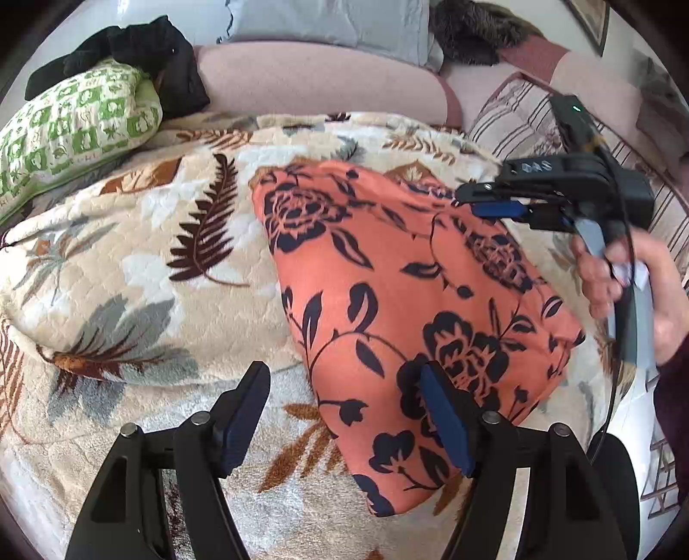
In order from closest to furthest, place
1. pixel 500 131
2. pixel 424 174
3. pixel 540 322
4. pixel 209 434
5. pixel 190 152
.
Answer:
1. pixel 209 434
2. pixel 540 322
3. pixel 190 152
4. pixel 424 174
5. pixel 500 131

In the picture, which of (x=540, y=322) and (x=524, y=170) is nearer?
(x=524, y=170)

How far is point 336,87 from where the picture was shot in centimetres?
43.2

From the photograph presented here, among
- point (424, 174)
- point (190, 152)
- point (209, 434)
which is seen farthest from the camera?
point (424, 174)

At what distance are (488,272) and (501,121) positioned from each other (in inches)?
26.52

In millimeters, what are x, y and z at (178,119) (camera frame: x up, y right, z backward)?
(319, -300, -328)

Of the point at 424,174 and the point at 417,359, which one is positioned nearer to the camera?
the point at 417,359

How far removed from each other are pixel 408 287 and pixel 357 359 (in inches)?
2.16

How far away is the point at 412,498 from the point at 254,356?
0.406 ft

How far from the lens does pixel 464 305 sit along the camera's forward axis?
0.519ft

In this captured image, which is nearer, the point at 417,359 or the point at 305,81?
the point at 417,359

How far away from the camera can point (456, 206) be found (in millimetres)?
239

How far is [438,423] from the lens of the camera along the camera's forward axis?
0.09 meters

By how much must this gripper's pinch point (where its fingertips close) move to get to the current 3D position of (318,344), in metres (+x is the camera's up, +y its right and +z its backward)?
(0.010, -0.013, -0.004)

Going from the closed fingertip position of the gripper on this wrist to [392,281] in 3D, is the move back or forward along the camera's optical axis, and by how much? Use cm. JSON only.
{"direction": "forward", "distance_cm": 2.0}

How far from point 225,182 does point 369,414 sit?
295 millimetres

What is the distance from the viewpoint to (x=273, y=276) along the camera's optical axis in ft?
0.68

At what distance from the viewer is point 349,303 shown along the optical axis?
0.14m

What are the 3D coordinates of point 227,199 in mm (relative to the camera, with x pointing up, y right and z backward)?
(106, -128, -257)

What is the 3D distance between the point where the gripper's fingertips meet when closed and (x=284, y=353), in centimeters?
5.0

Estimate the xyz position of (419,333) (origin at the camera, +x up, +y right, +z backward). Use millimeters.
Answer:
(-20, 40, -135)

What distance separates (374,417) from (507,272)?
0.17 meters

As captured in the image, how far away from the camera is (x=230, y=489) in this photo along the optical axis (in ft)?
0.35

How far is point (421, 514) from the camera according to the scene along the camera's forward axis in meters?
0.11

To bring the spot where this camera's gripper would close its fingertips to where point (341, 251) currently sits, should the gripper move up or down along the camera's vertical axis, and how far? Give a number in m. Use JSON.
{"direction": "up", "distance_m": 0.061}

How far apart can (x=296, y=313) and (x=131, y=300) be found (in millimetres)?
144

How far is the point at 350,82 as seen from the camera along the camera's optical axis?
1.437 feet
